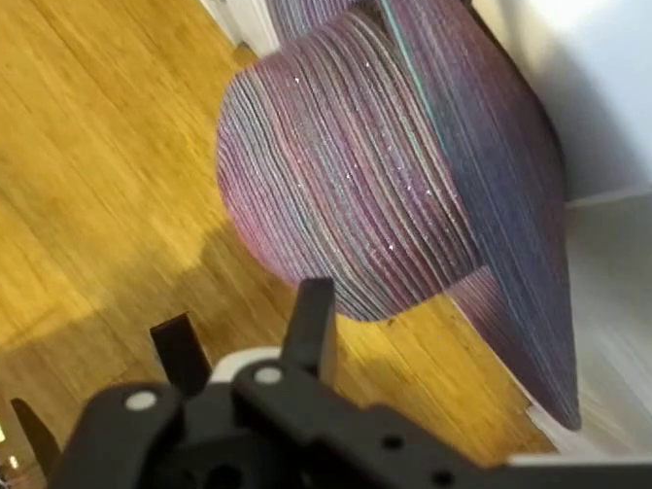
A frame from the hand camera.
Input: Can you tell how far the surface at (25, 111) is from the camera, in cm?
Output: 138.0
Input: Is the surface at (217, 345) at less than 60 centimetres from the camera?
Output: No.
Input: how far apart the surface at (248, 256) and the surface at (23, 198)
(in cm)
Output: 42.4
